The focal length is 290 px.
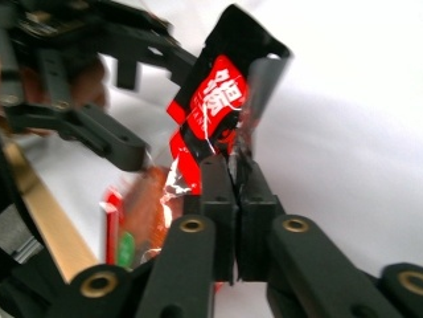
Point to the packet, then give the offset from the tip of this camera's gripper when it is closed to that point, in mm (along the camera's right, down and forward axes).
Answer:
[214, 105], offset (-4, -29, 7)

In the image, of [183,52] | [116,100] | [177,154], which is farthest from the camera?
[116,100]

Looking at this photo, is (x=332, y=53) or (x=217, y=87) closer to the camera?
(x=217, y=87)

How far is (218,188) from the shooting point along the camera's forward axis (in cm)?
8.3

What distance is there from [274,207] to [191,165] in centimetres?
5.8

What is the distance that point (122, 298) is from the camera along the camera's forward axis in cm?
5.2

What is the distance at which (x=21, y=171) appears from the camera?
285 millimetres

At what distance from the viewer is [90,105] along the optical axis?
14.1 centimetres

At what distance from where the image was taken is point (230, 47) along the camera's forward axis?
0.384 feet

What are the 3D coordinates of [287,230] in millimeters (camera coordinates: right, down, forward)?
(18, 17, 69)

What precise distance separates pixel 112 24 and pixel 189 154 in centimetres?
11.7

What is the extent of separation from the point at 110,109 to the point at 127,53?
4.55 inches

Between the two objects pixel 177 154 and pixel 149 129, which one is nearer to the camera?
pixel 177 154

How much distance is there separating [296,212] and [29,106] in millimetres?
144

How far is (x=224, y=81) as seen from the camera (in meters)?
0.117

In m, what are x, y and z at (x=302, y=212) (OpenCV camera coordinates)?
(0.046, 0.027, 0.148)

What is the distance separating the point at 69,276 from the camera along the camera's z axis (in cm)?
17.9

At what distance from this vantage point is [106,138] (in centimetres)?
13.7
